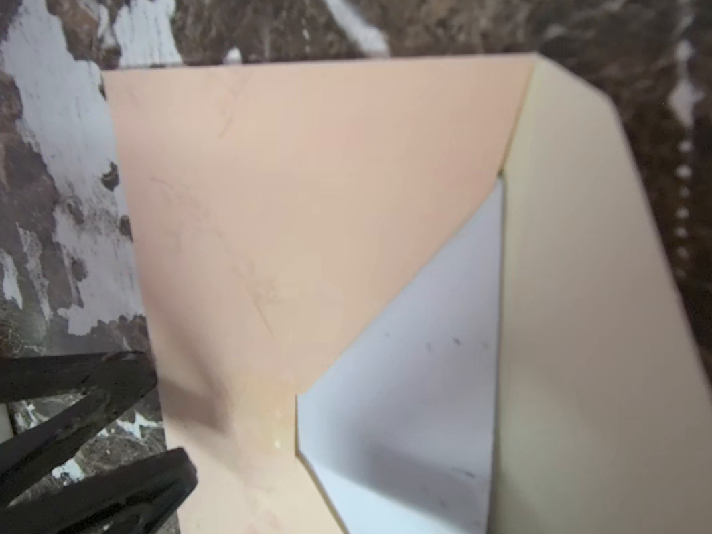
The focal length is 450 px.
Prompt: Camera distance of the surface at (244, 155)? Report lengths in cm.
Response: 10.7 centimeters

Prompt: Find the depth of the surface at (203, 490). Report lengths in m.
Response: 0.154 meters

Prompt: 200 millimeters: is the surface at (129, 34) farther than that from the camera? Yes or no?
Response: no

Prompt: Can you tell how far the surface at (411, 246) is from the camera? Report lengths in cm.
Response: 8.9 centimeters

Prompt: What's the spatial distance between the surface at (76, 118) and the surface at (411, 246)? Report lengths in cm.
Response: 11.2 centimeters

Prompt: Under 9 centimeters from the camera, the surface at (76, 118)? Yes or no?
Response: no

